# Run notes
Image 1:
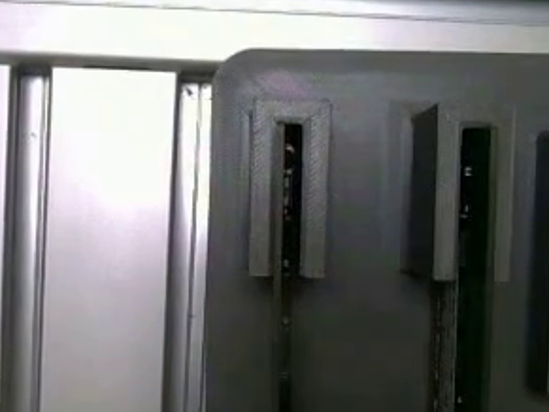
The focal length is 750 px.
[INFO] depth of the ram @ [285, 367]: 163 mm
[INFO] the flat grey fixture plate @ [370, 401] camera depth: 166 mm
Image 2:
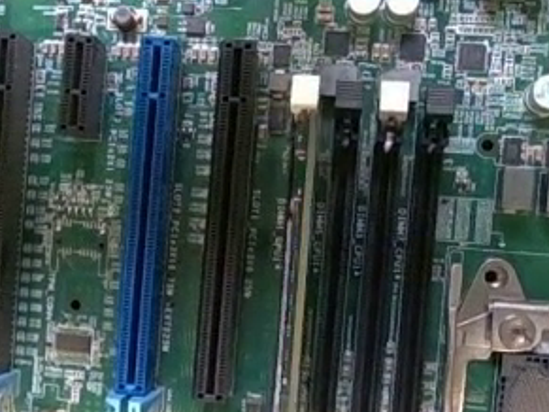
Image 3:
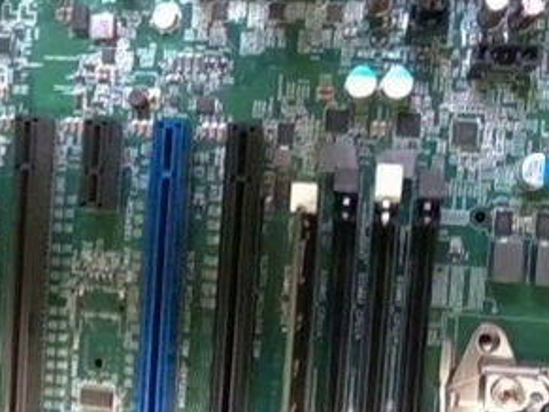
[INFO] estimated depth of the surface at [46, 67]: 215 mm
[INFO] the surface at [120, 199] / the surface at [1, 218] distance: 37 mm
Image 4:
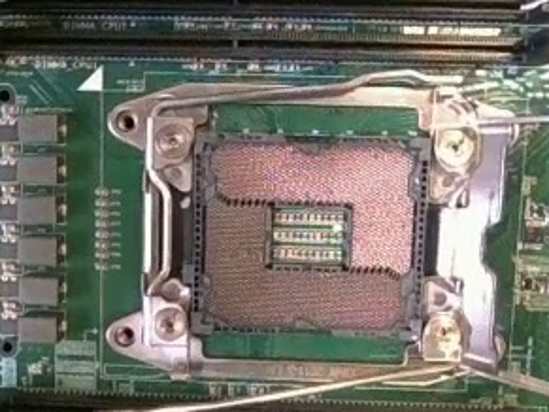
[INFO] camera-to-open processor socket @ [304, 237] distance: 191 mm
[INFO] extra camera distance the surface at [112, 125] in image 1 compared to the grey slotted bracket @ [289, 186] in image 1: 28 mm
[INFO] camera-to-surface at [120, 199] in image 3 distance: 211 mm
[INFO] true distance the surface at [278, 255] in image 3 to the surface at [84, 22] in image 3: 86 mm
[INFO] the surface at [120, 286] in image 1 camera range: 173 mm
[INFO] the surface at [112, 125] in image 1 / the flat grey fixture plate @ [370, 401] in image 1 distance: 87 mm
